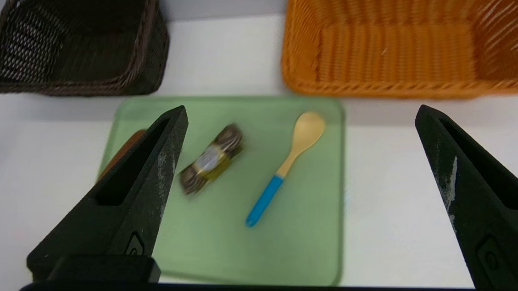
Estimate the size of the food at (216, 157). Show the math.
Physical span ≈ 11.4 cm
Endpoints: (183, 191), (241, 132)
Span in the image = √((241 - 183)² + (191 - 132)²) = 83 px
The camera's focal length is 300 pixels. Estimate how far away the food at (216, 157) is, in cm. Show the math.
Depth = focal length × physical span / span in the image = 300 × 11.4 / 83 = 41.2 cm
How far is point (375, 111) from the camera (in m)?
0.430
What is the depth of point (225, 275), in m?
0.387
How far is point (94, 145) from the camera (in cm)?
50.6
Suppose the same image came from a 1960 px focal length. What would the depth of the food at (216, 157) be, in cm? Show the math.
Depth = focal length × physical span / span in the image = 1960 × 11.4 / 83 = 269.2 cm
